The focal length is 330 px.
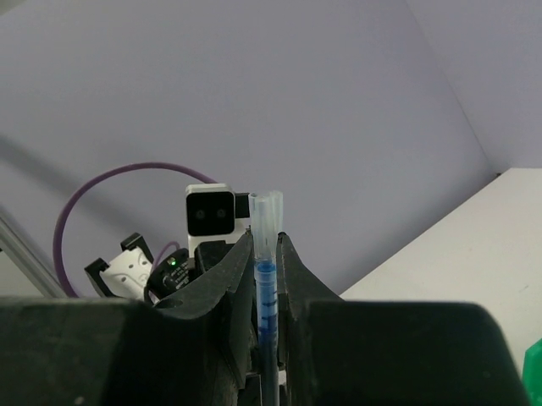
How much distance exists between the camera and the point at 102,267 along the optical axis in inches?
18.76

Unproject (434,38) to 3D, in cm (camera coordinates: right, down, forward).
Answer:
(37.1, -38.4, 77.9)

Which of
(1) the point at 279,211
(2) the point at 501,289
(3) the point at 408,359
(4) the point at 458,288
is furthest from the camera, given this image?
(4) the point at 458,288

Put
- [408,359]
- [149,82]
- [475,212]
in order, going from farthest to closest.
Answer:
[475,212], [149,82], [408,359]

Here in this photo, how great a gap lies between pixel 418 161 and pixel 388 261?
26.9 cm

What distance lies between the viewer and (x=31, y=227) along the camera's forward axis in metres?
0.674

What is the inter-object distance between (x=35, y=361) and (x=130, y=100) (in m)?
0.751

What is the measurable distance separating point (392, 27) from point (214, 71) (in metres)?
0.441

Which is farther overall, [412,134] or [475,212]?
[412,134]

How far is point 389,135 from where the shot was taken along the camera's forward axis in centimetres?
81.8

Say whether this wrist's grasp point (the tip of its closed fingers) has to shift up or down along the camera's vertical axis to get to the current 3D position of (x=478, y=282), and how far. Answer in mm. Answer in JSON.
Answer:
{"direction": "down", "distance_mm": 119}

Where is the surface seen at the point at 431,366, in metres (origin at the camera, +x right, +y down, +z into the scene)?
(0.014, 0.015, 0.030)

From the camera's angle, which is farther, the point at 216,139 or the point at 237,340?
the point at 216,139

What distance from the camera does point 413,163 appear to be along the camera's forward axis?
0.838 m

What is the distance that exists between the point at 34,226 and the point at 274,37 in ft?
2.127

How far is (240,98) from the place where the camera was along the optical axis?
0.734 m

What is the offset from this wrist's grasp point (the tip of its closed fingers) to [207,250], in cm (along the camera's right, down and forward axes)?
(-5.0, 2.0, 11.1)

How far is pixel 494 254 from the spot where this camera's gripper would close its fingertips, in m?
0.602

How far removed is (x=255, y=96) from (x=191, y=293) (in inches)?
27.80

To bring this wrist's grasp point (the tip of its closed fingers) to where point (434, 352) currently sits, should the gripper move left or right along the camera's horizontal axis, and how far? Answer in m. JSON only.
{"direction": "right", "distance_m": 0.020}

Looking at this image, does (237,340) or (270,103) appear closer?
(237,340)

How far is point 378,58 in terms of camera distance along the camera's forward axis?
0.792 meters

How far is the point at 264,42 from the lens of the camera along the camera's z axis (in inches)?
28.83

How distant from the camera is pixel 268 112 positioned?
75.0 cm

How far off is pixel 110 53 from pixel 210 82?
0.206 meters

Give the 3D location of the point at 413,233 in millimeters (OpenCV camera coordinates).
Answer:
(349, 84, 856)

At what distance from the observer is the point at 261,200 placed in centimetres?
14.2
